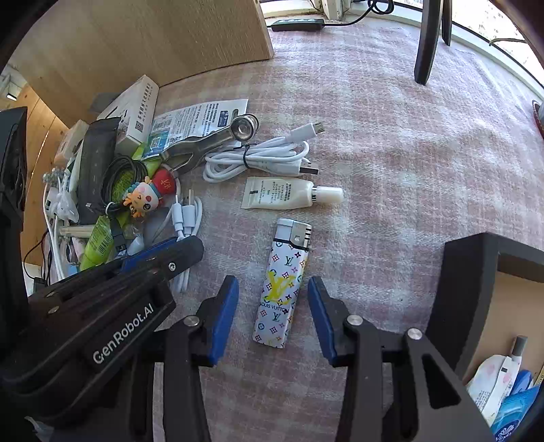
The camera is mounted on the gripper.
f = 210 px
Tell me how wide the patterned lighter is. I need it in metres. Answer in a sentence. It's about 0.021 m across.
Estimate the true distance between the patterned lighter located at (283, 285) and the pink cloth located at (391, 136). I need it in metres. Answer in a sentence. It comes to 0.131 m.
